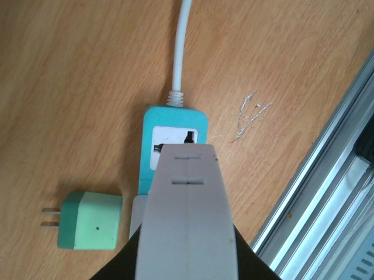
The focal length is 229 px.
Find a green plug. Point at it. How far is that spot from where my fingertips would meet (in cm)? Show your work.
Where the fingertips would meet: at (186, 219), depth ≈ 9.5 cm
Green plug: at (90, 220), depth ≈ 17.5 cm
Forward = object depth - fingertip depth = 17.5 - 9.5 = 8.0 cm
Right of the fingertips ≈ -7.4 cm
Down from the fingertips ≈ 3.0 cm
Straight-line distance = √(forward² + right² + down²) = √(8.0² + (-7.4)² + 3.0²) = 11.3 cm
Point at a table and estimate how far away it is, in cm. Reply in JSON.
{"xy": [70, 75], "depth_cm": 17.7}
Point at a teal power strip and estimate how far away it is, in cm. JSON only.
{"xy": [176, 125], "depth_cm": 16.8}
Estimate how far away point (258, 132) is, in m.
0.215
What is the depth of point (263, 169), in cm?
22.4
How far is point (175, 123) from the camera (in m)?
0.168
